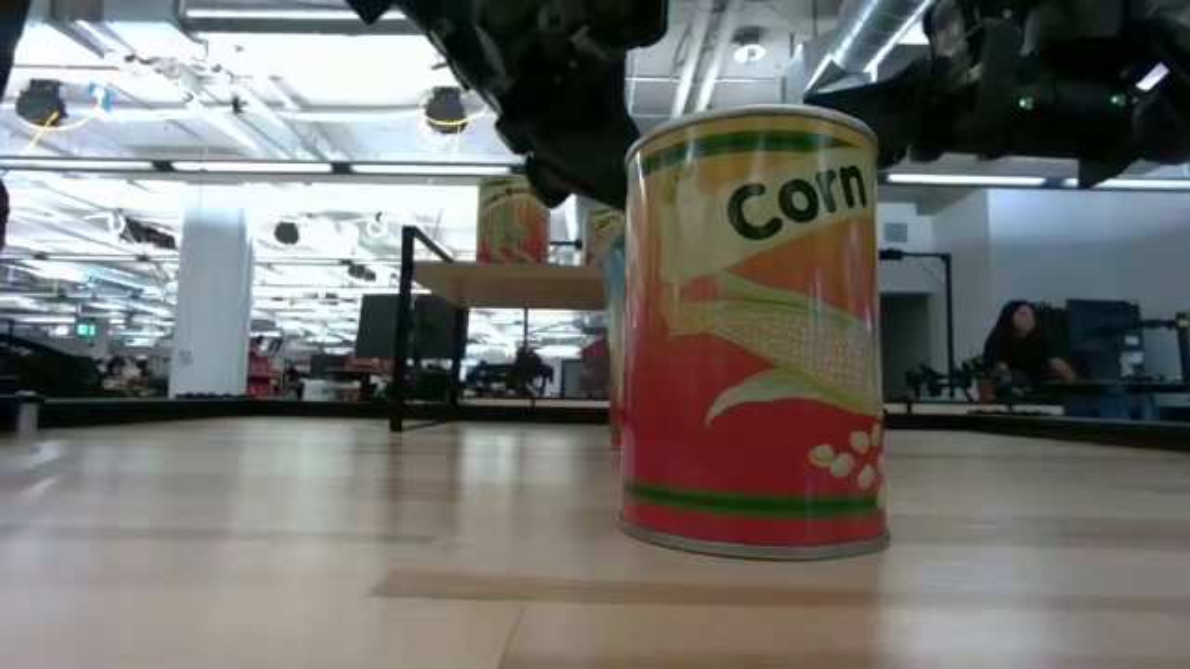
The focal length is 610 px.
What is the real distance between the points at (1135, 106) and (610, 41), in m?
0.380
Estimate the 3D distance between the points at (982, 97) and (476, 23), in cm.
29.2
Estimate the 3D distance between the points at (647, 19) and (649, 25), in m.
0.006
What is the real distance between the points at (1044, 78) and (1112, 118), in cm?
5.1
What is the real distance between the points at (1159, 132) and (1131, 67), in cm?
4.8
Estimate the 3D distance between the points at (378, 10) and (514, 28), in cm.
16.7
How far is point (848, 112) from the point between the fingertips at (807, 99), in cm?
3.1
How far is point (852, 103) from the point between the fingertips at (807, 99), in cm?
3.1
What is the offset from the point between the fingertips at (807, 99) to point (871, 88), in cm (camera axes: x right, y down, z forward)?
3.8, -0.1, -1.8
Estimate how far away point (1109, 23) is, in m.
0.405
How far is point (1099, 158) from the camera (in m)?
0.421
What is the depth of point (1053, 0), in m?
0.421
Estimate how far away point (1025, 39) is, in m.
0.342
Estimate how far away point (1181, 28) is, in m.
0.382
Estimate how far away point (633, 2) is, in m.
0.303
